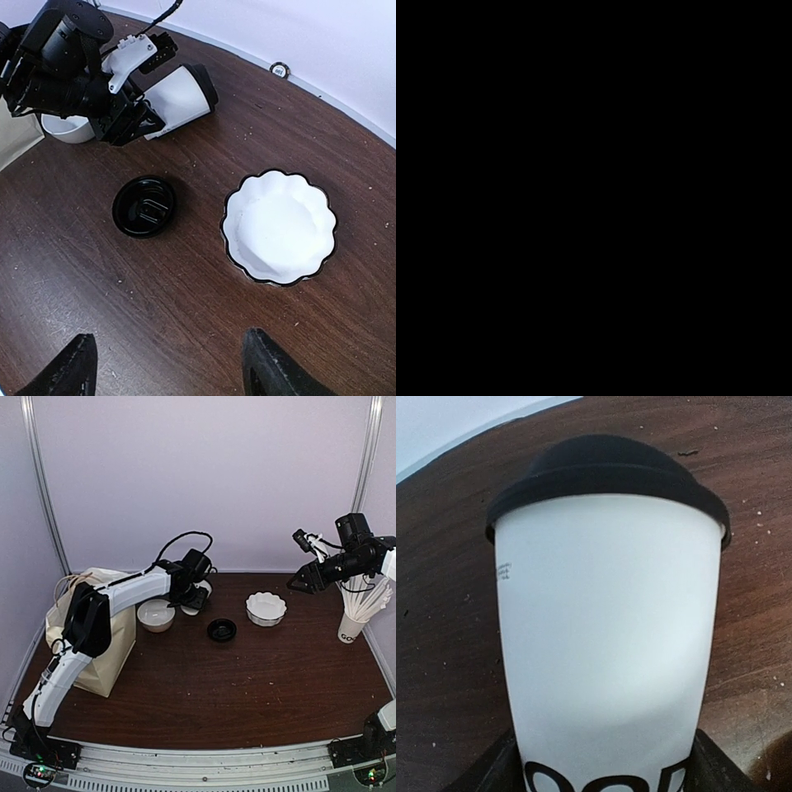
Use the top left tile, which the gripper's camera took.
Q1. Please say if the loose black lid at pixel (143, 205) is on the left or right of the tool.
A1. left

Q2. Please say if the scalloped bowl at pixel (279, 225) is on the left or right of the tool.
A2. right

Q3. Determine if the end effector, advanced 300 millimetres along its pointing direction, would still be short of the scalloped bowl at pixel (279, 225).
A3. No.

